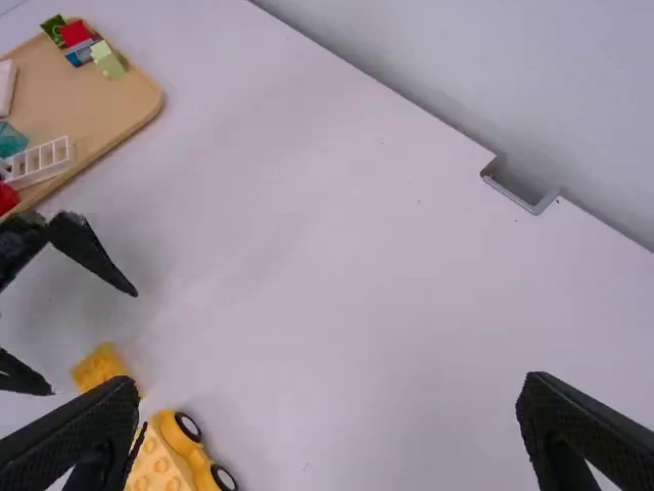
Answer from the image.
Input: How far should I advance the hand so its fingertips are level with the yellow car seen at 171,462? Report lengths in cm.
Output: Around 10.7 cm forward.
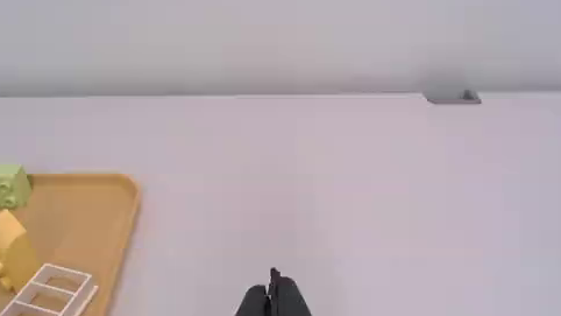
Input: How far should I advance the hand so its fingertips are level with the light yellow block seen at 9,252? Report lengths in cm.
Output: Around 16.3 cm forward.
